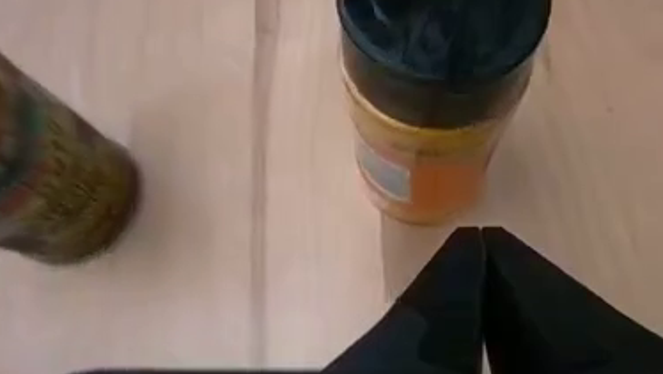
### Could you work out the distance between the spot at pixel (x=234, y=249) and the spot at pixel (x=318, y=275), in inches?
1.2 in

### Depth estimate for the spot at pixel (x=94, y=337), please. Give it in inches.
8.3 in

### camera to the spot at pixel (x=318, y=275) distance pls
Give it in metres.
0.208 m

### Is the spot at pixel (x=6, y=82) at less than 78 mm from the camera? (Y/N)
N

